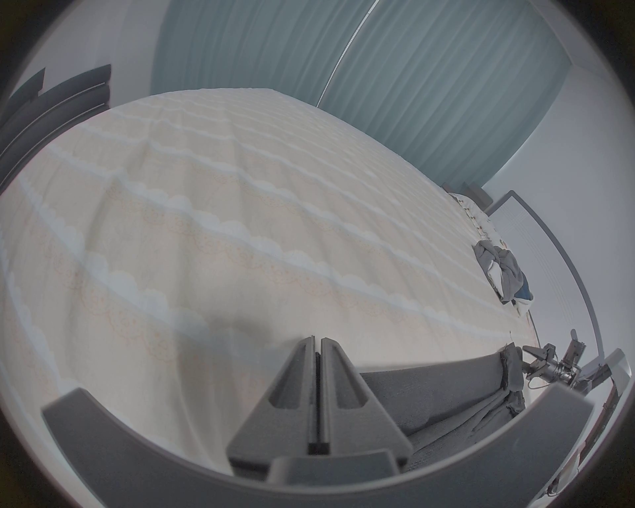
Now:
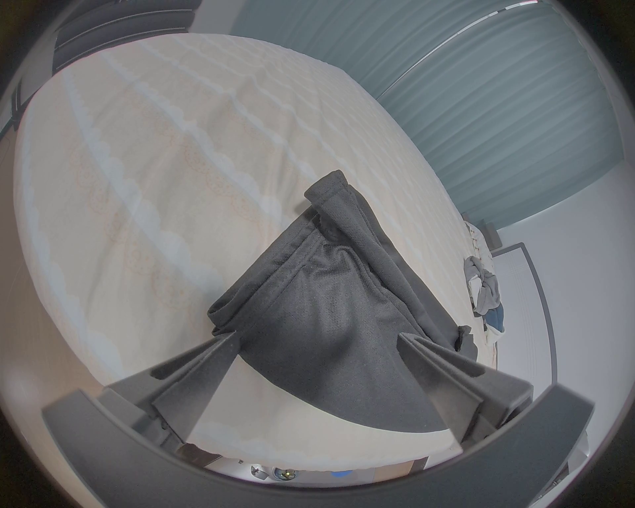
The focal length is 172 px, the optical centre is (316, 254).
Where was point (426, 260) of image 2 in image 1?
[451, 312]
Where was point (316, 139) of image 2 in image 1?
[238, 242]
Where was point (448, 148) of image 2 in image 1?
[406, 126]
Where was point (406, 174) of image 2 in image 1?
[385, 190]
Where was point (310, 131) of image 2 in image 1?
[223, 231]
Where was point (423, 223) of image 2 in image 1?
[430, 252]
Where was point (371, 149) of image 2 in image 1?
[333, 185]
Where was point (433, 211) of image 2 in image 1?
[428, 216]
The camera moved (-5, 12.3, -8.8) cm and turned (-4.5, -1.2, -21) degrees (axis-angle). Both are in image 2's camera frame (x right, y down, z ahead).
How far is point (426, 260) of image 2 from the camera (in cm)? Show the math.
Match in image 1: (451, 312)
Lens distortion: too large to triangulate
Estimated depth ≈ 29.7 cm
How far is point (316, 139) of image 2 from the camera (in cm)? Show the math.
Match in image 1: (238, 242)
Lens distortion: too large to triangulate
Estimated depth ≈ 21.5 cm
